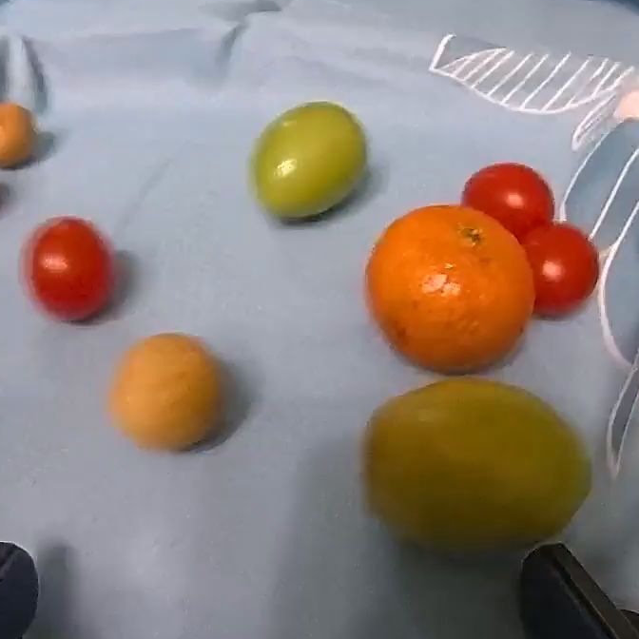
Q: Zoomed in at the bottom of this image and scrolling up, which of the red tomato at <69, 268> or the small tan fruit at <166, 392> comes into view first?
A: The small tan fruit
Q: To move the small tan fruit at <166, 392> closer to the middle of the picture, which way would it have to go, right or left?
A: Right
Q: If the small tan fruit at <166, 392> tows the green tomato at <309, 159> behind it, which way is the pair heading in the image, left or right?
A: Left
Q: Suppose someone at the camera is told the red tomato at <69, 268> is rightward of the green tomato at <309, 159>. Were they told the truth?
A: No
Q: Gust hitting the red tomato at <69, 268> on its outward-facing side: would it move right or left in the photo?
A: Right
Q: Treated as a south-up map, would the small orange-brown fruit at <5, 135> lie to the north of the small tan fruit at <166, 392>?
A: No
